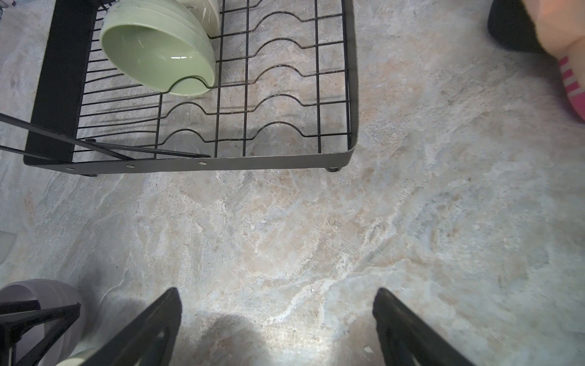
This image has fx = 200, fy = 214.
The pale green bowl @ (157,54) is to the right of the end effector, true?
No
From the camera, how far is the pale green bowl, in centimeters?
26.3 centimeters
The pale green bowl - up or down from the tool axis in the wrist image?
Up
